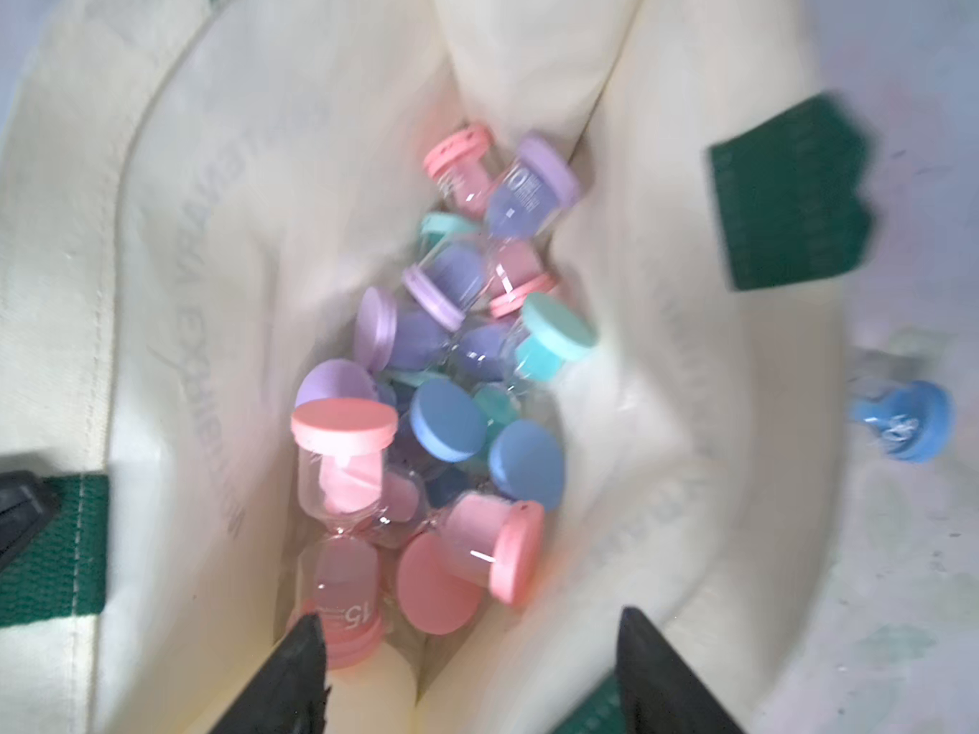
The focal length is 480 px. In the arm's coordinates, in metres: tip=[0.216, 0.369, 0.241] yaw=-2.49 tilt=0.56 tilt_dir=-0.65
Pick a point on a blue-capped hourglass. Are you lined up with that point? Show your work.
Blue-capped hourglass: pixel (901, 422)
Spot straight below the gripper: (505, 487)
Error right in the image ≈ 0.216 m
Error up in the image ≈ 0.029 m
Image right, in the arm's axes = (cos(yaw), sin(yaw)) = (cos(-2.49), sin(-2.49)) = (-0.795, -0.606)
Image up, in the arm's axes = (-sin(yaw), cos(yaw)) = (0.606, -0.795)
Move = error right * image right + error up * image up = 0.216 * (-0.795, -0.606) + 0.029 * (0.606, -0.795) = (-0.154, -0.154) m
Target = tip + move = (0.216, 0.369) + (-0.154, -0.154) = (0.062, 0.215) m
Length of the move = sqrt((-0.154)^2 + (-0.154)^2) = 0.218 m
Lined up (within 0.02 m)? 0.218 >= 0.02, so no
